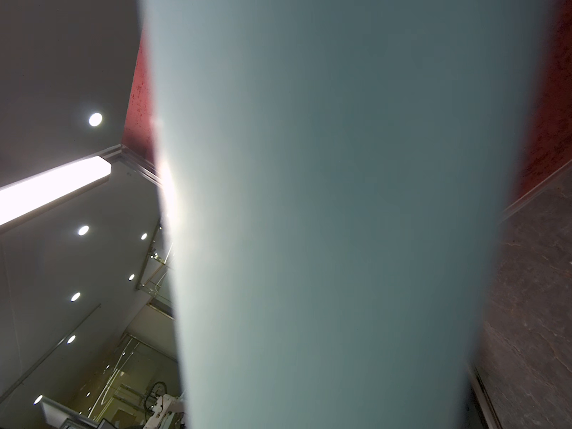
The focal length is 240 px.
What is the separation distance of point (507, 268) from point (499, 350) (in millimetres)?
153

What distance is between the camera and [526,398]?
355 millimetres

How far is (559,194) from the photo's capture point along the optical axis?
0.457 m

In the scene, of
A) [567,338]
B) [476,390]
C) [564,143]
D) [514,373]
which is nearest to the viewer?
[567,338]

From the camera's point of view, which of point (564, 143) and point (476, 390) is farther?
point (564, 143)

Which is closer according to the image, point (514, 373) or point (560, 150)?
point (514, 373)

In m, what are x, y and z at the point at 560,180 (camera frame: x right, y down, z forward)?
(0.557, -0.064, 0.469)

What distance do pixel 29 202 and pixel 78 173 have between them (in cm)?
11.9

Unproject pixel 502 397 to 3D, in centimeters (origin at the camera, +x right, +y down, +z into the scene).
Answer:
(34.8, 27.5, 38.1)

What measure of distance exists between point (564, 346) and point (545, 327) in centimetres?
3.3

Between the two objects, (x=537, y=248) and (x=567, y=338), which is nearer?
(x=567, y=338)

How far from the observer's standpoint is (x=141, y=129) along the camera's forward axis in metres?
0.714

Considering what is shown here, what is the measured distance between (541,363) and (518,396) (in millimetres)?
59

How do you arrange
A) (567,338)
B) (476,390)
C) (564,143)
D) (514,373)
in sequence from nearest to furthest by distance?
(567,338) → (514,373) → (476,390) → (564,143)

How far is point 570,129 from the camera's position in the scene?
0.490m

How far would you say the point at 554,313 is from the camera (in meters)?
0.375

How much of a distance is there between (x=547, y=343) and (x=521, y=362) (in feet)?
0.157

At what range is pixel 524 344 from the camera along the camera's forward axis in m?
0.389

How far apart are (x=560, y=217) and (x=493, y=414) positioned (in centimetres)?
35.0

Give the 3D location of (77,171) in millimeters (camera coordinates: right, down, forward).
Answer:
(-509, -98, 601)

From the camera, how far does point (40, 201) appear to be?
1.701 ft

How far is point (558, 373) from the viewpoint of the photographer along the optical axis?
0.339 metres

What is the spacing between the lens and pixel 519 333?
1.322 feet
